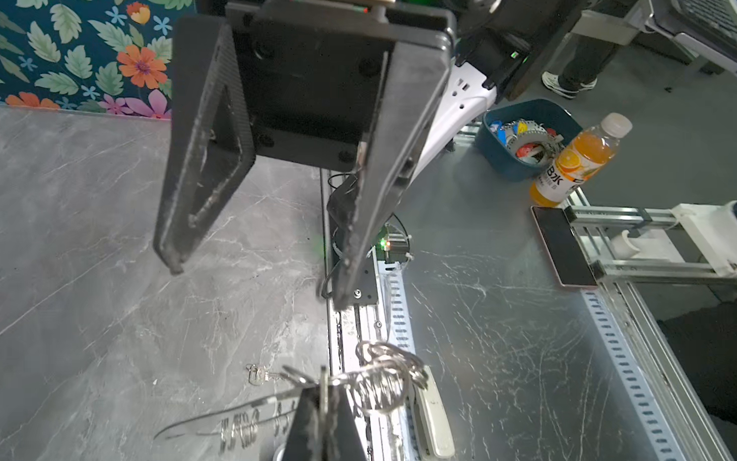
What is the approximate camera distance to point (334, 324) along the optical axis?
514 millimetres

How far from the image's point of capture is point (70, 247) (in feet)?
1.500

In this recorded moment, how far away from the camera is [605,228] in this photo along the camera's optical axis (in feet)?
2.521

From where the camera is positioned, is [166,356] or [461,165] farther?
[461,165]

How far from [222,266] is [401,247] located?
30.2cm

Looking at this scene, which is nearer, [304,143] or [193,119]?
[193,119]

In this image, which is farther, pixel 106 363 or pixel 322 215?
pixel 322 215

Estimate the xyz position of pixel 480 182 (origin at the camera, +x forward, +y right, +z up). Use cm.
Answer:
(74.8, 23.2, 9.7)

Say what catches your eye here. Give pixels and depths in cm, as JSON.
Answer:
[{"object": "blue bin", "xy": [524, 140], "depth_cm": 79.8}, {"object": "stapler", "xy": [433, 422], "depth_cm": 44.0}, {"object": "orange bottle", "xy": [579, 160], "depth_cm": 65.3}]

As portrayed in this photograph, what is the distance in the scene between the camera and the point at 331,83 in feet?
0.438

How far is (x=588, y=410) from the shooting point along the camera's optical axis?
556 millimetres

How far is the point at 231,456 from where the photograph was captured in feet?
1.314

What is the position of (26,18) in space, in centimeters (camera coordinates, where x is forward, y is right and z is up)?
(48.5, -58.0, 33.8)

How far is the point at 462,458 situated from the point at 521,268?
12.68 inches

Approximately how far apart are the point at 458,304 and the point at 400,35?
51.8cm

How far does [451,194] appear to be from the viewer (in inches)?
27.89

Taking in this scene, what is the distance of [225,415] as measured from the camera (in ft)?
1.372

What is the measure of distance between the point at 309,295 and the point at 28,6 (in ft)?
2.123
